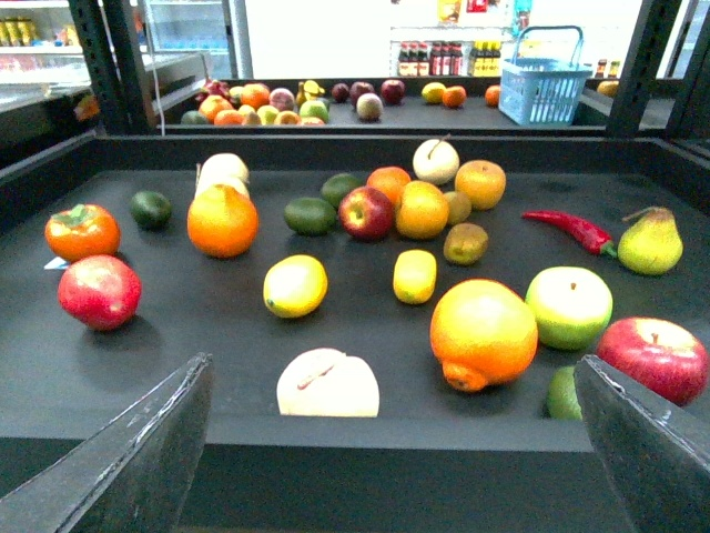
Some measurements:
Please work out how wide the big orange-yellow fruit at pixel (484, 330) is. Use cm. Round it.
The big orange-yellow fruit at pixel (484, 330): about 10 cm.
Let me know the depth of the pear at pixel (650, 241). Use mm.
I'd say 570 mm.
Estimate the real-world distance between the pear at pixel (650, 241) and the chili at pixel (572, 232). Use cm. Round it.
roughly 13 cm
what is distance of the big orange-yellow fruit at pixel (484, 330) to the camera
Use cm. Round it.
It's 38 cm away.
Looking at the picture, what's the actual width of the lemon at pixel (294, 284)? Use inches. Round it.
The lemon at pixel (294, 284): about 3 in.
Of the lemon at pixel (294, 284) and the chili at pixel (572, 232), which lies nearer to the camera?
Going with the lemon.
